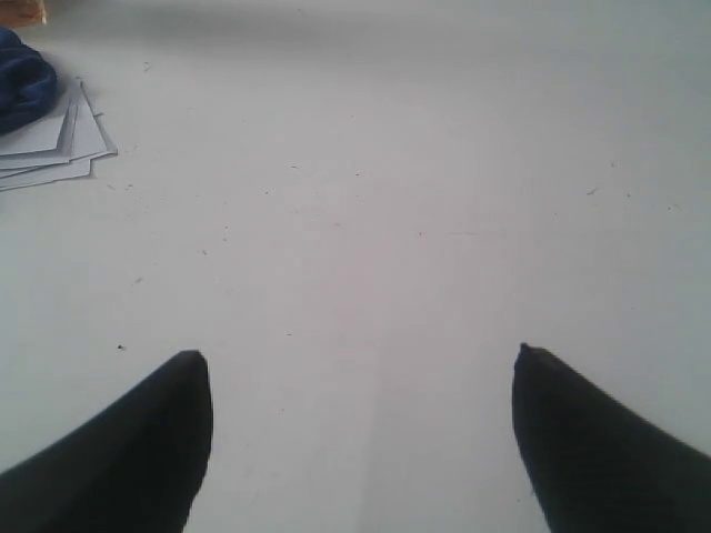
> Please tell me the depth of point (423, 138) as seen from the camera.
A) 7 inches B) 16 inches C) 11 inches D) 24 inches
B)
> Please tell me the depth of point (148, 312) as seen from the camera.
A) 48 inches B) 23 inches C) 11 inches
C)
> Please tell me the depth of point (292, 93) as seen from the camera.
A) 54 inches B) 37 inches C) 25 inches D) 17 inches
D)
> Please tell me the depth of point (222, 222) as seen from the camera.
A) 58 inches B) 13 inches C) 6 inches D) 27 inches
B)
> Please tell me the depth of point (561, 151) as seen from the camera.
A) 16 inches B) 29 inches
A)
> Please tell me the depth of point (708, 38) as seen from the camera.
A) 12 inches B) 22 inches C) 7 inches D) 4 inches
B)
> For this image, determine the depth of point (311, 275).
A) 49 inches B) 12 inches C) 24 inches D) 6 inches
B)
